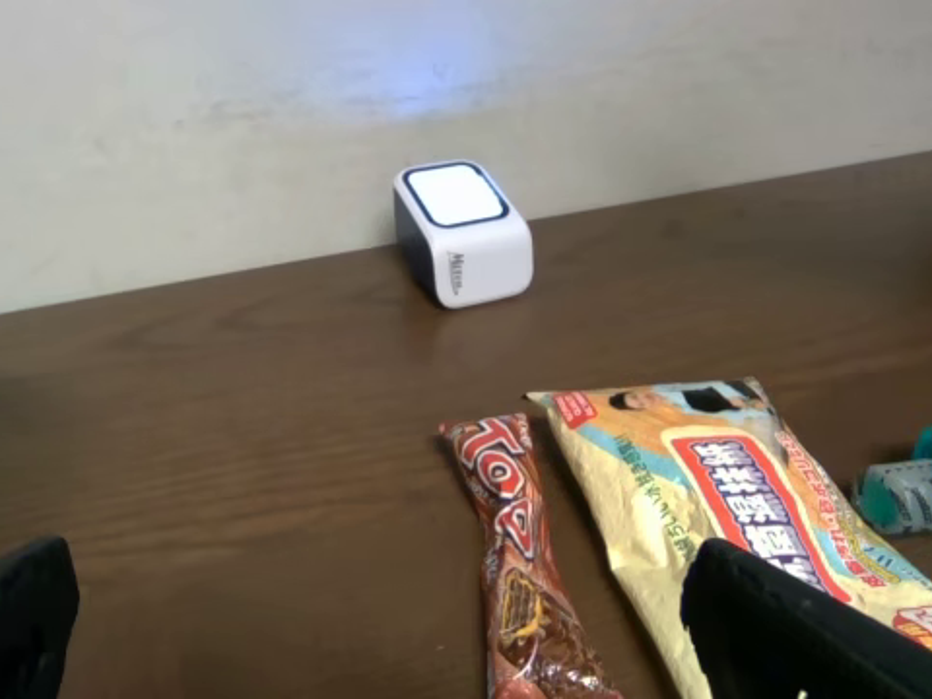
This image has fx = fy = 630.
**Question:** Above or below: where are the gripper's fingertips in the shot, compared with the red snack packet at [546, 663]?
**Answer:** The gripper's fingertips appear above the red snack packet at [546, 663] in the shot.

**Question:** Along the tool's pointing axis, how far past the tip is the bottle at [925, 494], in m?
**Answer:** About 0.158 m.

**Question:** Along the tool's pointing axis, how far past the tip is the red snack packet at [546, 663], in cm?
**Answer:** Around 8.8 cm to go.

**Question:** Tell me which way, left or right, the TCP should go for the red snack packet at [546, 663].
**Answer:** From what I can see, right.

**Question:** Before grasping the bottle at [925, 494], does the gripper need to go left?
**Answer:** No.

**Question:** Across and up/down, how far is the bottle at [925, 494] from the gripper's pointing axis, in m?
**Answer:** Aligning the claw with the bottle at [925, 494] in the tool frame takes 0.252 m to the right and 0.113 m down.

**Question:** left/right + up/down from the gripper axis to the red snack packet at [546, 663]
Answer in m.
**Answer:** It's 0.064 m to the right and 0.136 m down.

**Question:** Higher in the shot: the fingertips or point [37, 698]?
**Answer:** In the shot, the fingertips appear higher than point [37, 698].

